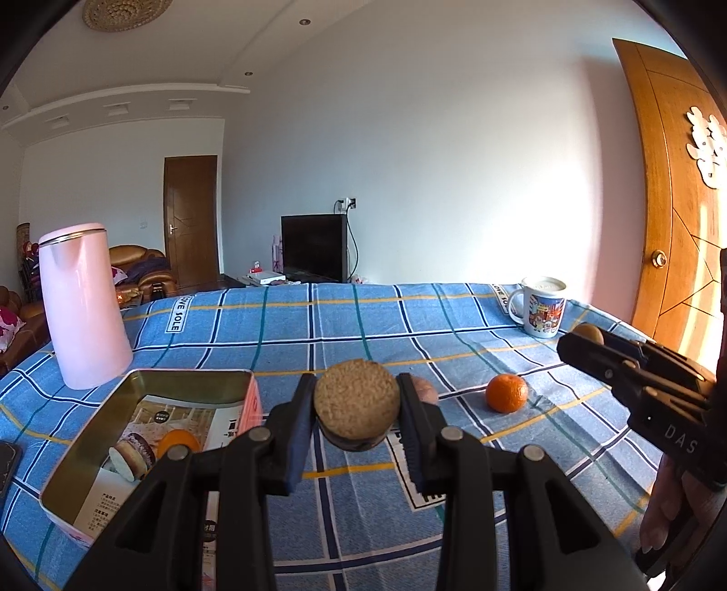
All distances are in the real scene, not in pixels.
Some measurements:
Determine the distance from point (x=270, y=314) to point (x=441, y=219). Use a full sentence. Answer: The estimated distance from point (x=441, y=219) to point (x=270, y=314) is 116.6 centimetres.
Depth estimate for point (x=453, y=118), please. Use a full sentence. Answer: The distance between the lens and point (x=453, y=118) is 109.7 centimetres.
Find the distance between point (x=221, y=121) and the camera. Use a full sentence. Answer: From the viewpoint of this photo, point (x=221, y=121) is 328.9 centimetres away.
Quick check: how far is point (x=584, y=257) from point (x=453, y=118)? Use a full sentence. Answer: Point (x=584, y=257) and point (x=453, y=118) sit about 91.1 centimetres from each other.
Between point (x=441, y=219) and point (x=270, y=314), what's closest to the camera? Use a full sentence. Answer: In the depth comparison of point (x=441, y=219) and point (x=270, y=314), the closer one is point (x=270, y=314).
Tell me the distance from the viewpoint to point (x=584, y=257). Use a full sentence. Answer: The depth of point (x=584, y=257) is 84.2 centimetres.
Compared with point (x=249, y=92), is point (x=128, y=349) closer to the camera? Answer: yep
